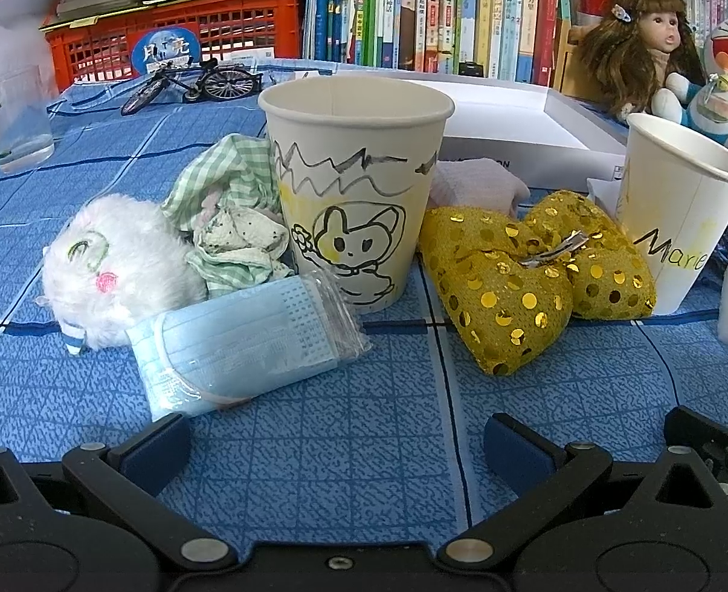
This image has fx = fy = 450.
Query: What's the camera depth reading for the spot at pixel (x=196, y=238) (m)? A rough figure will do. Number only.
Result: 0.18
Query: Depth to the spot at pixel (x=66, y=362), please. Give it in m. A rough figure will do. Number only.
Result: 0.16
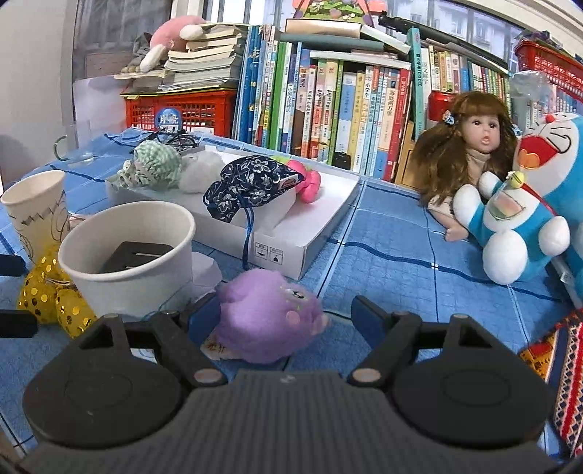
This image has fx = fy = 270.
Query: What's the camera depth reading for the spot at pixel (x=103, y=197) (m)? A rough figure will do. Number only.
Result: 0.33
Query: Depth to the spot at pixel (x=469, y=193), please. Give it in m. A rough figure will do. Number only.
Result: 0.31
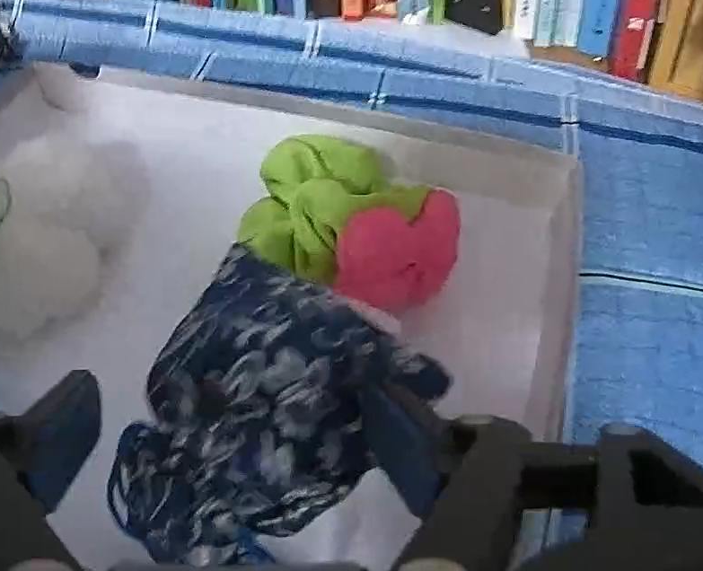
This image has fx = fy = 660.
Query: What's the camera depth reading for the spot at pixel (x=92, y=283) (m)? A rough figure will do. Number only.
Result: 0.26
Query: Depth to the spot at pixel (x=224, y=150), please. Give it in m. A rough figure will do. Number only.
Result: 0.31
